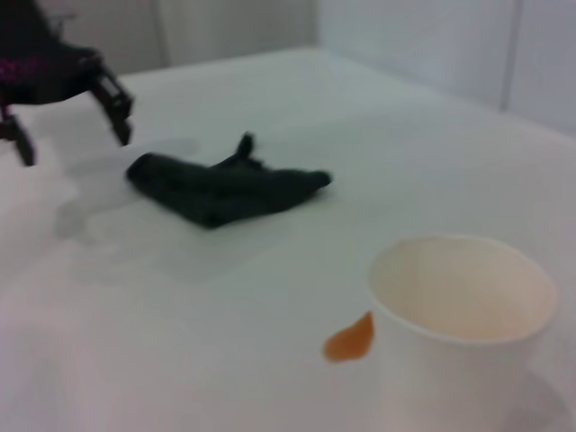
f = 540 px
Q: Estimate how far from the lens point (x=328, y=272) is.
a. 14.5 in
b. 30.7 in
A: a. 14.5 in
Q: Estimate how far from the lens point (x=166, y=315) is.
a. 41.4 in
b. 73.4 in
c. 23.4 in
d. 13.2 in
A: d. 13.2 in
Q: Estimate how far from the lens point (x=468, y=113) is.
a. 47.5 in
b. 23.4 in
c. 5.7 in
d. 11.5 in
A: b. 23.4 in
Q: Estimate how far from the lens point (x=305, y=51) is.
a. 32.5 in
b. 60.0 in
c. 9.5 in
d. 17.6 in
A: a. 32.5 in
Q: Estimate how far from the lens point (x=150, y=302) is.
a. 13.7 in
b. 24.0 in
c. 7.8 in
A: a. 13.7 in
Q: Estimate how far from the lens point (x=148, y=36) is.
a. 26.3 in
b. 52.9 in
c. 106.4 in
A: b. 52.9 in
